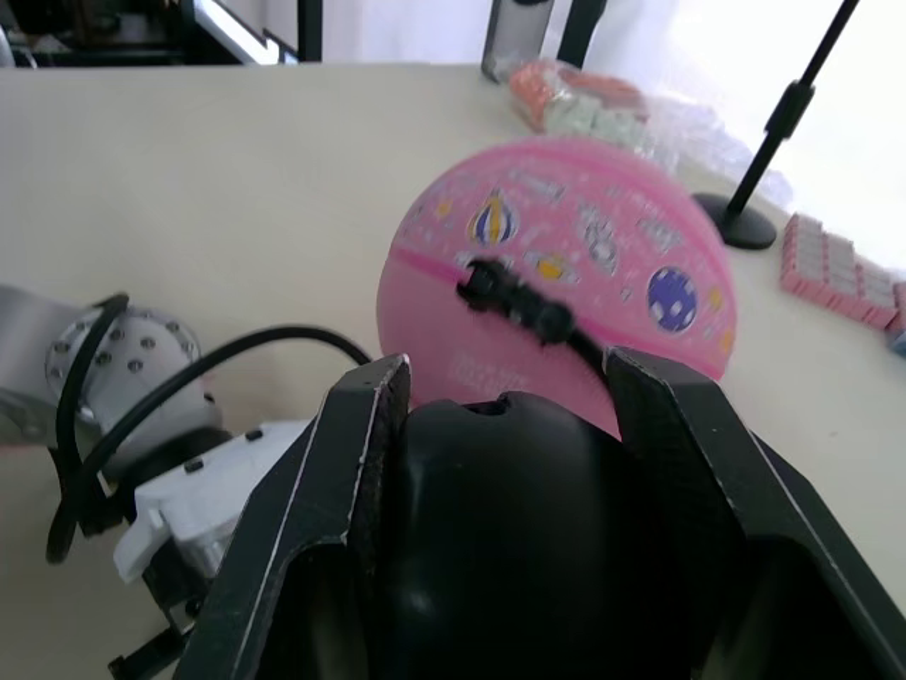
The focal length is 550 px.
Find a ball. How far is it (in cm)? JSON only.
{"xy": [583, 218], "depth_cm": 21.5}
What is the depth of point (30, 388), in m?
0.208
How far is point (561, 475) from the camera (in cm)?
7.2
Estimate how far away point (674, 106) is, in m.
0.623
